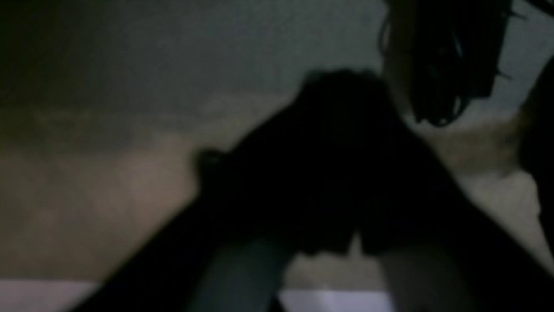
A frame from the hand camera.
The range from the camera to the spot at pixel (64,250) is 102.9 centimeters.
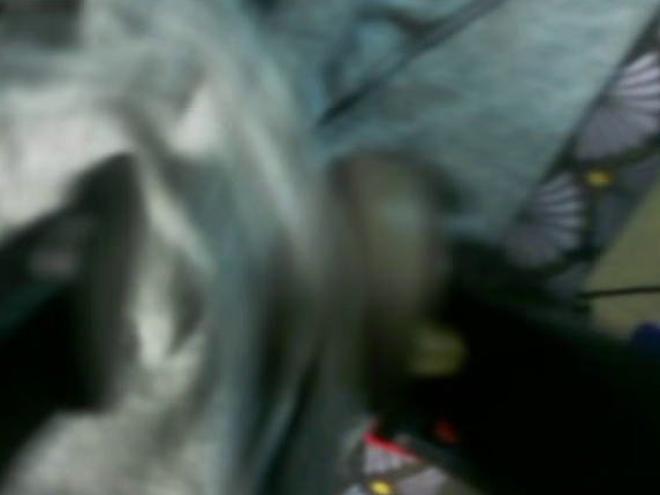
The range from the camera to the spot at pixel (500,151) is 17.9 centimeters.
